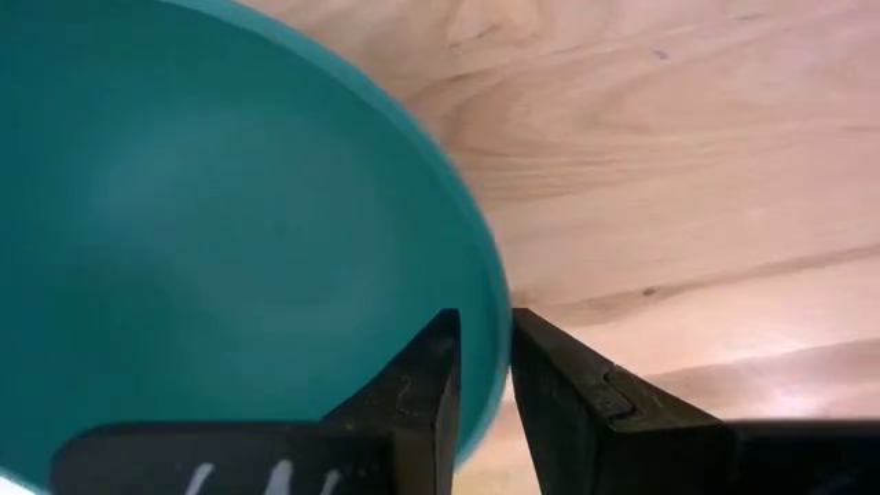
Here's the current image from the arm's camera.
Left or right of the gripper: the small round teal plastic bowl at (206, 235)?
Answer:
left
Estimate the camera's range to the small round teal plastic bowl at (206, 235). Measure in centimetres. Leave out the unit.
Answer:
16
